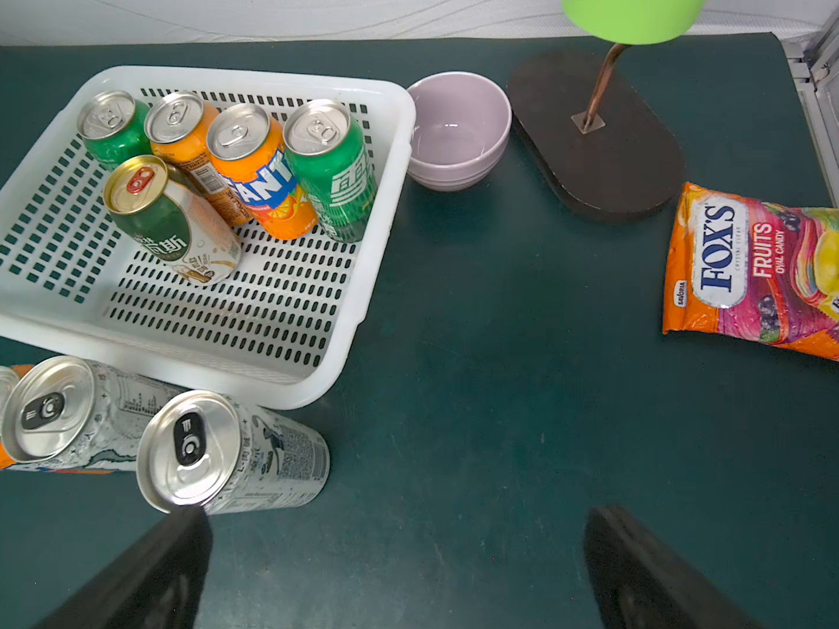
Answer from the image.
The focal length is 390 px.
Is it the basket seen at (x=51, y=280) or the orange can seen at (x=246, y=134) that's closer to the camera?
I'd say the orange can.
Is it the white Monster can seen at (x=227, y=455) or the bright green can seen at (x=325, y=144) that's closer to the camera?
I'd say the white Monster can.
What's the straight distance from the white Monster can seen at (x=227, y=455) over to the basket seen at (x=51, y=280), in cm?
They're about 31.5 centimetres apart.
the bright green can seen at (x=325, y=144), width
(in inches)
My estimate is 2.3 inches.
